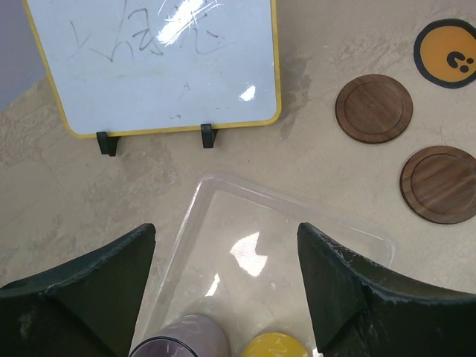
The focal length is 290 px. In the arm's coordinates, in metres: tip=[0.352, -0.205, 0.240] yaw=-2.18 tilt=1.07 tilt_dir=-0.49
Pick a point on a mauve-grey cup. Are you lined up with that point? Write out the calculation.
Mauve-grey cup: at (197, 334)
Where the gripper would land, going straight down: (272, 240)
Error right in the picture ≈ -0.074 m
Error up in the picture ≈ -0.097 m
Picture right, in the arm's axes = (cos(yaw), sin(yaw)) = (cos(-2.18), sin(-2.18)) = (-0.572, -0.820)
Picture up, in the arm's axes = (-sin(yaw), cos(yaw)) = (0.820, -0.572)
Move = error right * picture right + error up * picture up = -0.074 * (-0.572, -0.820) + (-0.097) * (0.820, -0.572) = (-0.037, 0.116) m
Target = tip + move = (0.352, -0.205) + (-0.037, 0.116) = (0.315, -0.089) m
Length of the move = sqrt((-0.037)^2 + 0.116^2) = 0.122 m
Lined up (within 0.02 m)? 0.122 >= 0.02, so no
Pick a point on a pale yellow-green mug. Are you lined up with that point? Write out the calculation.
Pale yellow-green mug: at (268, 345)
Where the gripper would land, going straight down: (272, 240)
Error right in the picture ≈ -0.002 m
Error up in the picture ≈ -0.107 m
Picture right, in the arm's axes = (cos(yaw), sin(yaw)) = (cos(-2.18), sin(-2.18)) = (-0.572, -0.820)
Picture up, in the arm's axes = (-sin(yaw), cos(yaw)) = (0.820, -0.572)
Move = error right * picture right + error up * picture up = -0.002 * (-0.572, -0.820) + (-0.107) * (0.820, -0.572) = (-0.087, 0.063) m
Target = tip + move = (0.352, -0.205) + (-0.087, 0.063) = (0.265, -0.142) m
Length of the move = sqrt((-0.087)^2 + 0.063^2) = 0.107 m
Lined up (within 0.02 m)? 0.107 >= 0.02, so no
